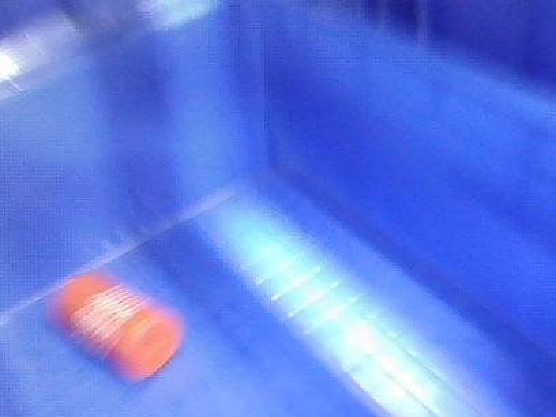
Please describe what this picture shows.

The picture is a blurred view into a blue bin, with an orange cylindrical object lying on its side at the lower left and bright light reflecting off the bin's floor.

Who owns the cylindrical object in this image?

The photo does not show who owns the cylindrical object, so this cannot be determined.

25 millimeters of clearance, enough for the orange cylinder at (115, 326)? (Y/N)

N

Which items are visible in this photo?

A blue bin and an orange cylindrical object with pale markings are visible.

